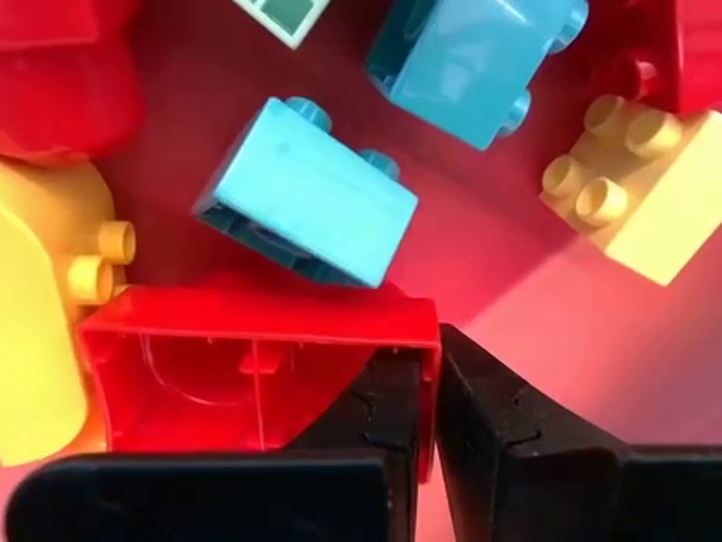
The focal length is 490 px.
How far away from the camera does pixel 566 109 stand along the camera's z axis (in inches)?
4.35

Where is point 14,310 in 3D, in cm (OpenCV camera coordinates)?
(-5.9, 0.7, 8.6)

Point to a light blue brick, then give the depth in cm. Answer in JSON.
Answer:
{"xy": [307, 191], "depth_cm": 8.1}

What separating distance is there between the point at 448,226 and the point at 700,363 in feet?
0.343

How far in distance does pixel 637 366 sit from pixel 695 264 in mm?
38

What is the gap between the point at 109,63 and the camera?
78 mm

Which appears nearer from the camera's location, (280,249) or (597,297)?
(280,249)

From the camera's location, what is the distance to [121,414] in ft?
0.310

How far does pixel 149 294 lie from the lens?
9.7 cm

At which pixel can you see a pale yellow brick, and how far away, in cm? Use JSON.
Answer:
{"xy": [659, 179], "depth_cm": 8.8}

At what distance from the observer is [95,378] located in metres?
0.088

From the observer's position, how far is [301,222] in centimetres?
8.1

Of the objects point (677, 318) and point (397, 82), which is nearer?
point (397, 82)

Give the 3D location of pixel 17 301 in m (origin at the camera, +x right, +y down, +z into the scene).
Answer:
(-0.058, 0.005, 0.085)

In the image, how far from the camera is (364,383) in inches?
3.00

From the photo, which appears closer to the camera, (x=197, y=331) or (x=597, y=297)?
(x=197, y=331)

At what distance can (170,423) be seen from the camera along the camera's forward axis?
0.100m

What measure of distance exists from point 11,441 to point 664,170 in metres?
0.134

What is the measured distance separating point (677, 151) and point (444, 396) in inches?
2.45

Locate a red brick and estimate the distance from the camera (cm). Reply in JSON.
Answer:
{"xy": [253, 369], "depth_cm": 8.9}
